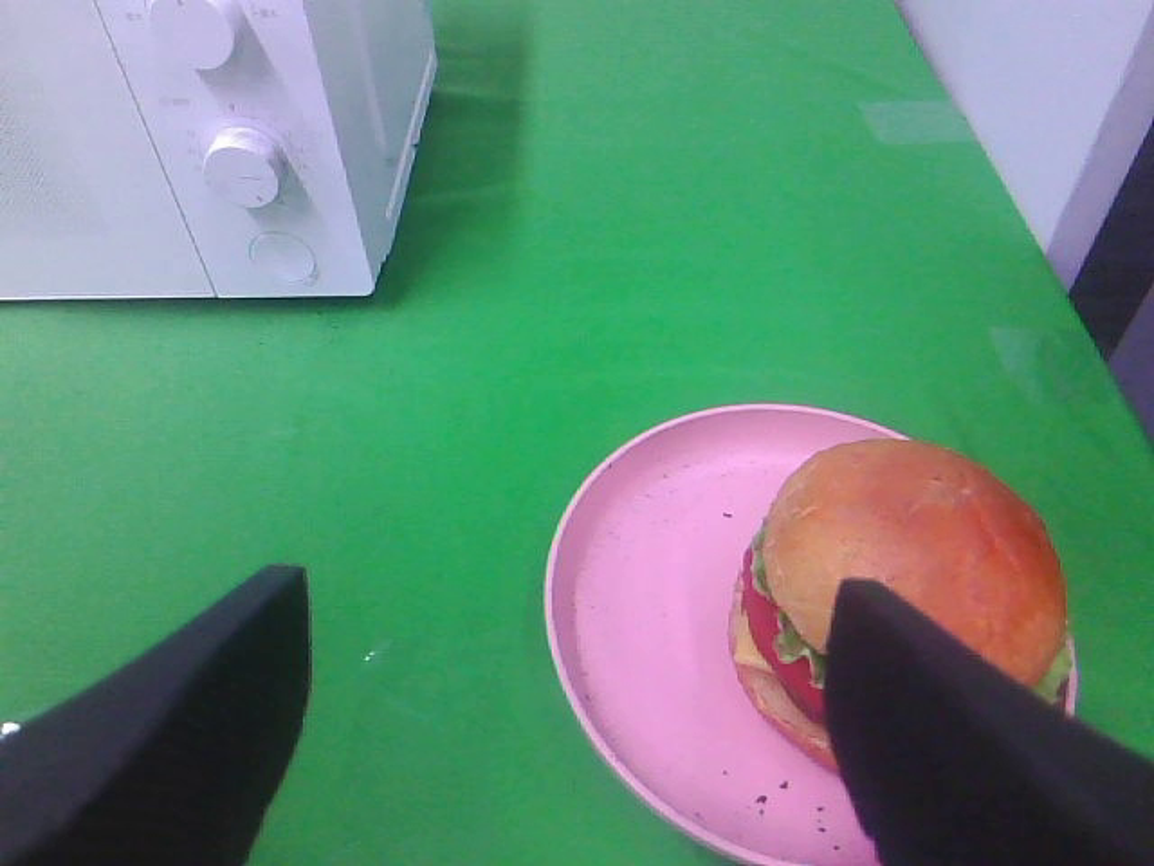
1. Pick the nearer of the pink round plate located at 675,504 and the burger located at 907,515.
The burger
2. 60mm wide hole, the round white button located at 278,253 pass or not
Yes
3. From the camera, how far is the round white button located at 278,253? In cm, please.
49.4cm
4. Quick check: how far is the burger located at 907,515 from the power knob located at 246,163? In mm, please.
337mm
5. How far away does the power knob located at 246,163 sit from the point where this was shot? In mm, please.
437mm
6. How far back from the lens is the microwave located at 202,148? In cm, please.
44.8cm
